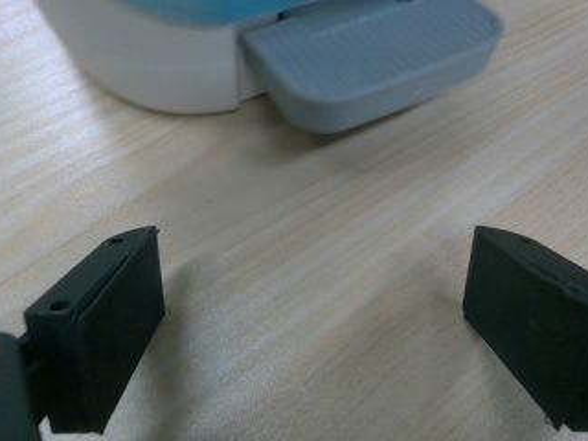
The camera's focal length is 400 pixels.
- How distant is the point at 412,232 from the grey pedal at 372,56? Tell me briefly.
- Measured point to point, the grey pedal at 372,56 and the point at 412,232 are 5.1cm apart.
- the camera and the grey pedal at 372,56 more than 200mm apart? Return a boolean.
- false
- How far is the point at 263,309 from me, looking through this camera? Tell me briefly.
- The point at 263,309 lies at roughly 10.5cm from the camera.
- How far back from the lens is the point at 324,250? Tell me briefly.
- Measured from the camera, the point at 324,250 is 11.5cm away.
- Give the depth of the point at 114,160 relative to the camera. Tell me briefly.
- From the lens, the point at 114,160 is about 12.7cm away.
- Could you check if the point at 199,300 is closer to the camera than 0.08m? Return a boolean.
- false
